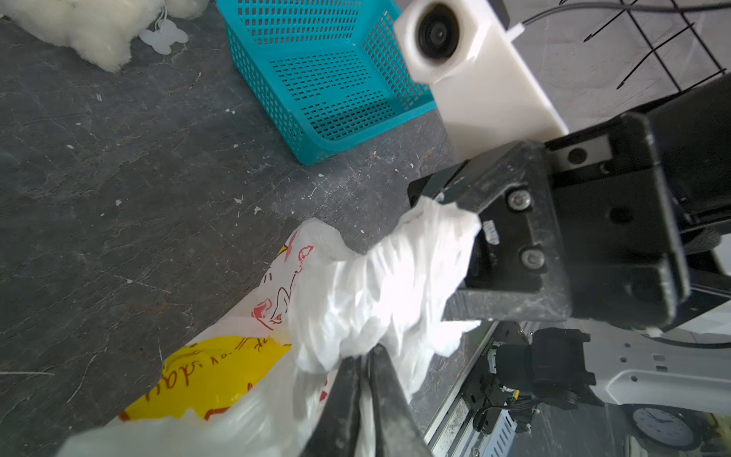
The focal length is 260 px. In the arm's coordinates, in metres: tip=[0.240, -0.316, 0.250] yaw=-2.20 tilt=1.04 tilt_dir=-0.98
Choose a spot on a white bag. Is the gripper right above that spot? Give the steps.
White bag: pixel (354, 302)
Going straight down, the gripper lands at: (365, 363)
Error right in the image ≈ -0.018 m
Error up in the image ≈ 0.015 m
Image right, in the arm's axes = (cos(yaw), sin(yaw)) = (cos(-2.20), sin(-2.20)) = (-0.589, -0.808)
Image up, in the arm's axes = (-sin(yaw), cos(yaw)) = (0.808, -0.589)
Move = error right × image right + error up × image up = -0.018 × (-0.589, -0.808) + 0.015 × (0.808, -0.589) = (0.023, 0.006) m
Target = tip + move = (0.240, -0.316) + (0.023, 0.006) = (0.263, -0.310) m
Length of the move = √(0.023² + 0.006²) = 0.024 m
Lined up (within 0.02 m)? 0.024 ≥ 0.02, so no
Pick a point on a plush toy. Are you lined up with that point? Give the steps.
Plush toy: pixel (95, 26)
Going straight down, the gripper lands at: (365, 363)
Error right in the image ≈ -0.217 m
Error up in the image ≈ 0.285 m
Image right, in the arm's axes = (cos(yaw), sin(yaw)) = (cos(-2.20), sin(-2.20)) = (-0.589, -0.808)
Image up, in the arm's axes = (-sin(yaw), cos(yaw)) = (0.808, -0.589)
Move = error right × image right + error up × image up = -0.217 × (-0.589, -0.808) + 0.285 × (0.808, -0.589) = (0.358, 0.007) m
Target = tip + move = (0.240, -0.316) + (0.358, 0.007) = (0.598, -0.309) m
Length of the move = √(0.358² + 0.007²) = 0.358 m
Lined up (within 0.02 m)? 0.358 ≥ 0.02, so no
